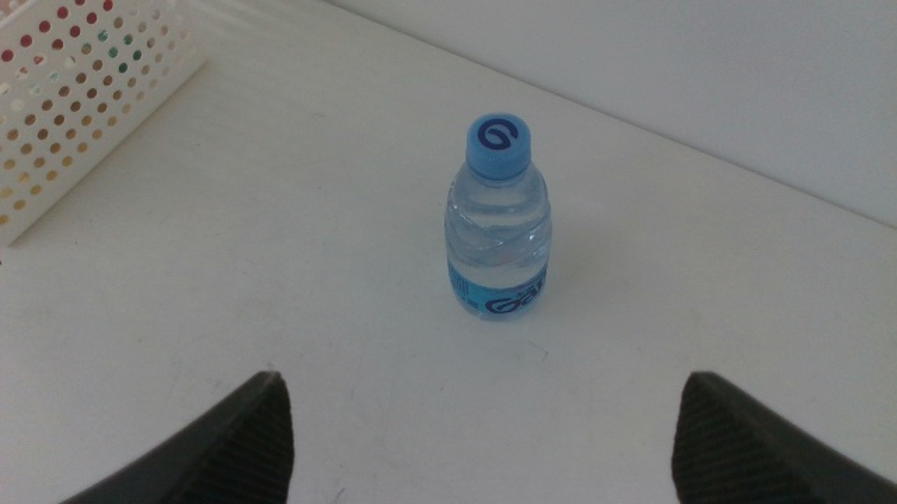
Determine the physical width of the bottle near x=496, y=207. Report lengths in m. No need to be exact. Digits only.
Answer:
0.06
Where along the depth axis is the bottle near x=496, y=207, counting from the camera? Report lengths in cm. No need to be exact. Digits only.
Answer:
34
